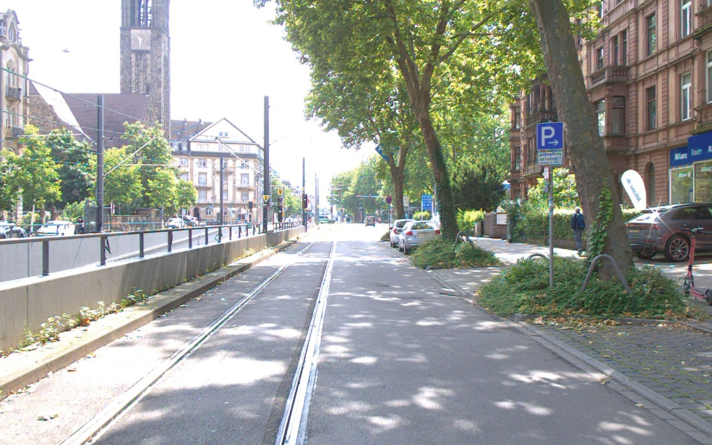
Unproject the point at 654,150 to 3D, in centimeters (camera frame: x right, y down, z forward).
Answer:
(1543, -355, 3570)

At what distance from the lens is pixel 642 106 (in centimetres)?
3706

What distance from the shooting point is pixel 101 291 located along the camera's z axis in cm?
968

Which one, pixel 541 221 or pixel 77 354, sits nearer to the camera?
pixel 77 354

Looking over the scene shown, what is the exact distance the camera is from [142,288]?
1173 cm

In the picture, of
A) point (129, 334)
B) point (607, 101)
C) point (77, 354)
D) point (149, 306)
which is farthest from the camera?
point (607, 101)

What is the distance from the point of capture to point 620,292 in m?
10.4

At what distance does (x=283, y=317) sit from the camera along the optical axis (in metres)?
10.7

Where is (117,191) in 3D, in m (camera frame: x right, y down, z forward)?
(-21.33, -2.65, 61.77)

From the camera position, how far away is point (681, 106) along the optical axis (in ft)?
109

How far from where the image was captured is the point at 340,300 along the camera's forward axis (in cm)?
1303

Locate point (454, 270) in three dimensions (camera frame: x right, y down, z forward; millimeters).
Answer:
(2965, 1362, 20699)

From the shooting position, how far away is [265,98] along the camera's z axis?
33.1m

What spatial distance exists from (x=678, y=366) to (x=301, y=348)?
4.14m

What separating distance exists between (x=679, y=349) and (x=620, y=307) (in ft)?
7.37

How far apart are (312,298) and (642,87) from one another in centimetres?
2972

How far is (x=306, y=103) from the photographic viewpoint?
54.0 metres

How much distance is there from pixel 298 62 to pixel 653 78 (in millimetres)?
19439

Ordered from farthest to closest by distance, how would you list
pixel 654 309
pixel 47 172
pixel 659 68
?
pixel 47 172
pixel 659 68
pixel 654 309

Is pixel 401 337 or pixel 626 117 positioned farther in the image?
pixel 626 117

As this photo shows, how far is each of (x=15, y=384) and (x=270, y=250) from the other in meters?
24.4

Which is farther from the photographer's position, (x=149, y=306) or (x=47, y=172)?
(x=47, y=172)

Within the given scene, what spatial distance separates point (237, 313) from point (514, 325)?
4485 mm
